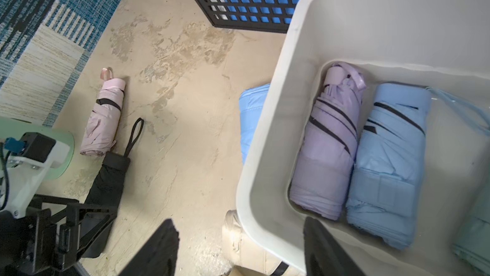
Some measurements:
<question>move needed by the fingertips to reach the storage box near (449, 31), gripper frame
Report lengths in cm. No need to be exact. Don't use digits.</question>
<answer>right by nineteen centimetres; up by six centimetres; forward by fourteen centimetres</answer>
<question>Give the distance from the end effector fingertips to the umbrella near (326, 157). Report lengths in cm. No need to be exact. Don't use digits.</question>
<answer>sixteen centimetres</answer>
